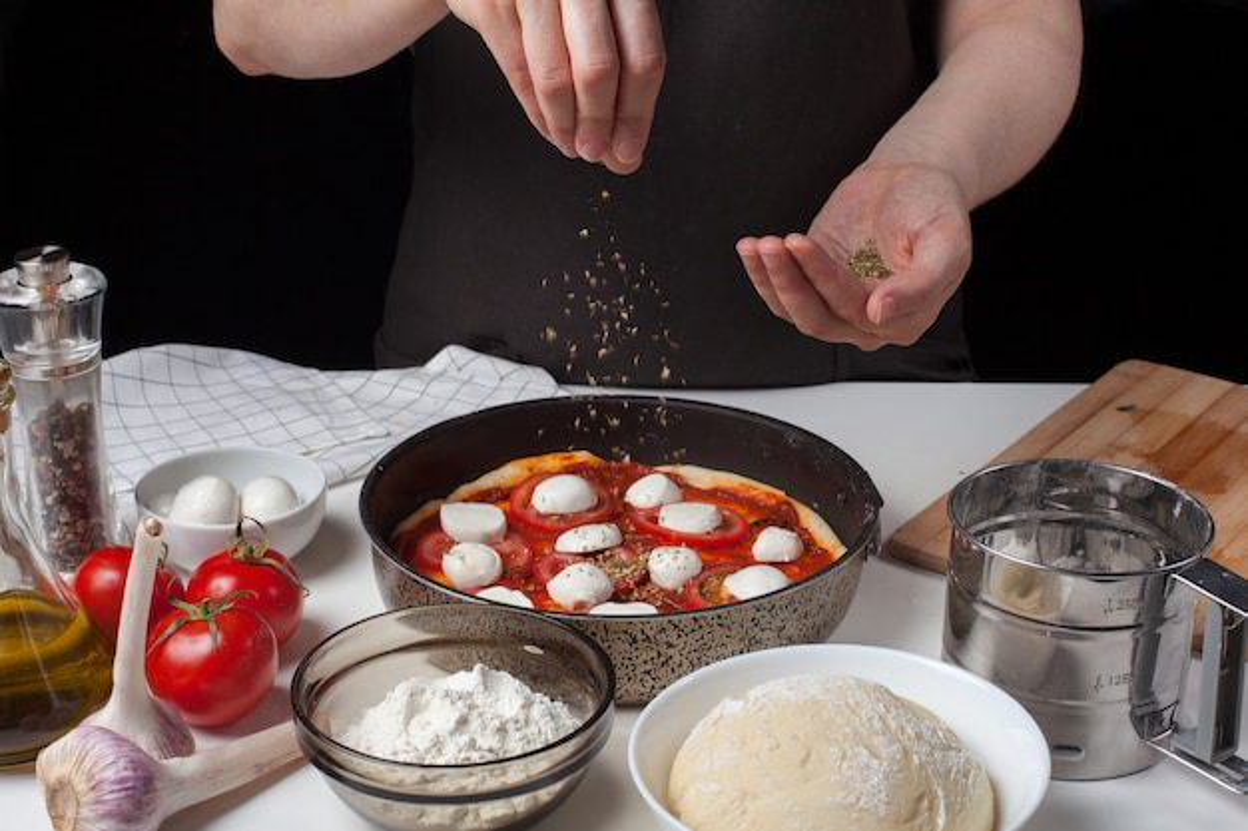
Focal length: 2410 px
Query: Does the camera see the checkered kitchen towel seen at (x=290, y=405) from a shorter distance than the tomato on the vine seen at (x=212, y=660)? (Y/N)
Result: N
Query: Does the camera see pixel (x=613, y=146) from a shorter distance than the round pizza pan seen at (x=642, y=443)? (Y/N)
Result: Y
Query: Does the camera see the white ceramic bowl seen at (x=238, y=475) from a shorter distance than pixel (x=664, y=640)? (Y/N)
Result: N
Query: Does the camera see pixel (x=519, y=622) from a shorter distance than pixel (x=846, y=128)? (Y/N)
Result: Y
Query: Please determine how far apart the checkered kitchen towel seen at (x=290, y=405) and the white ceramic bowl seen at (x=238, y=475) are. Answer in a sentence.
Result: Measured point to point, the checkered kitchen towel seen at (x=290, y=405) and the white ceramic bowl seen at (x=238, y=475) are 0.14 m apart.
